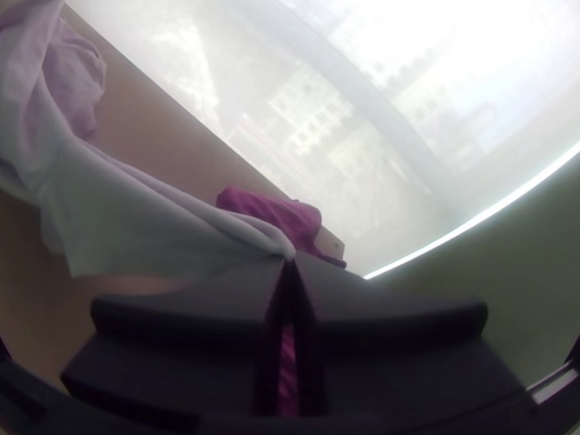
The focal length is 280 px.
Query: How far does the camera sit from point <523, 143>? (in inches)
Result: About 18.6 inches
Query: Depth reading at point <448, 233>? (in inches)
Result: About 27.3 inches
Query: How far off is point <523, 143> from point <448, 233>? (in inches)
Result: About 12.7 inches
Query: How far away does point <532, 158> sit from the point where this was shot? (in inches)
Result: About 18.9 inches
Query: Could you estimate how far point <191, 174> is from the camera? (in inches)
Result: About 15.2 inches
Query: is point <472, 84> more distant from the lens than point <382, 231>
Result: No
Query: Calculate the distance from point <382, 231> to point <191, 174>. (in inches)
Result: About 21.9 inches
